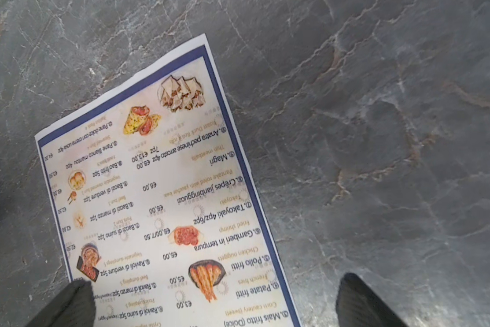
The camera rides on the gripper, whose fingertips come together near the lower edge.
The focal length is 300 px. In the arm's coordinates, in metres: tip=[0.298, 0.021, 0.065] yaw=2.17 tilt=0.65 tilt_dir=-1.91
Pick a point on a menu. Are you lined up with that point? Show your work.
Menu: at (163, 232)
Spot straight below the gripper: (259, 249)
Error right in the image ≈ -0.056 m
Error up in the image ≈ 0.001 m
Image right, in the arm's axes = (cos(yaw), sin(yaw)) = (cos(2.17), sin(2.17)) = (-0.564, 0.826)
Image up, in the arm's axes = (-sin(yaw), cos(yaw)) = (-0.826, -0.564)
Move = error right × image right + error up × image up = -0.056 × (-0.564, 0.826) + 0.001 × (-0.826, -0.564) = (0.031, -0.047) m
Target = tip + move = (0.298, 0.021) + (0.031, -0.047) = (0.329, -0.026) m
Distance to move = √(0.031² + (-0.047)²) = 0.056 m
Lined up (within 0.02 m)? 0.056 ≥ 0.02, so no
